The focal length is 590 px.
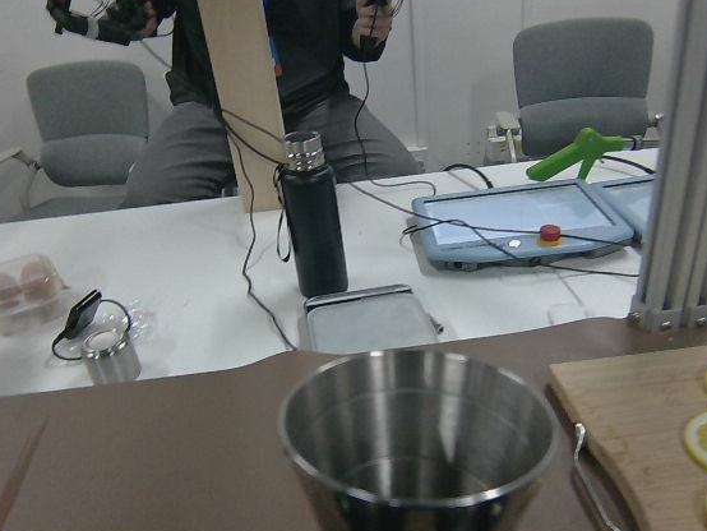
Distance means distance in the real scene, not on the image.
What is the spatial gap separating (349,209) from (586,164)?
1.371 ft

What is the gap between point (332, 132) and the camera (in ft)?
4.424

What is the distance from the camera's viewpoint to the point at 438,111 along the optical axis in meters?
2.407

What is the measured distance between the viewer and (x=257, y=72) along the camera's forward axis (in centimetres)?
99.8

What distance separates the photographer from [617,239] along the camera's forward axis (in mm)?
835

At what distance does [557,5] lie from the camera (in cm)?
225.7

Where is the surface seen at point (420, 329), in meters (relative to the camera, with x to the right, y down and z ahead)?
(0.077, 0.074, 0.681)

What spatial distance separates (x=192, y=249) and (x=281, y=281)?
210 mm

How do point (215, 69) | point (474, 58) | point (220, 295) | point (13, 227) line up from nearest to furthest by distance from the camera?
point (220, 295), point (215, 69), point (13, 227), point (474, 58)

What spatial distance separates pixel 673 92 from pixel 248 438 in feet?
1.359

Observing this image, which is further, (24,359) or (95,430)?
(24,359)

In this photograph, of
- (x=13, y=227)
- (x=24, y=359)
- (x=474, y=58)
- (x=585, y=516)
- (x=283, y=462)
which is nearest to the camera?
(x=585, y=516)

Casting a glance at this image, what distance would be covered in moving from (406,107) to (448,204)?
1511mm

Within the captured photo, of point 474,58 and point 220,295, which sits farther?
point 474,58

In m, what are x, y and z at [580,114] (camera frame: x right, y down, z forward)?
(0.742, -0.495, 1.949)

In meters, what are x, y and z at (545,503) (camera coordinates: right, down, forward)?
(0.126, 0.156, 0.386)

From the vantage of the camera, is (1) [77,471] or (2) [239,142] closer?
(1) [77,471]

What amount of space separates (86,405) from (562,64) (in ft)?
6.163

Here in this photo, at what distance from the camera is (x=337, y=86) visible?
1.463 m

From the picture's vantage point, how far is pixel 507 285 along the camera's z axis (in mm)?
813

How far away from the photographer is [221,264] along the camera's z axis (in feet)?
3.080

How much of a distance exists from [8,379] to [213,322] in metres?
0.253

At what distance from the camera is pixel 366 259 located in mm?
913
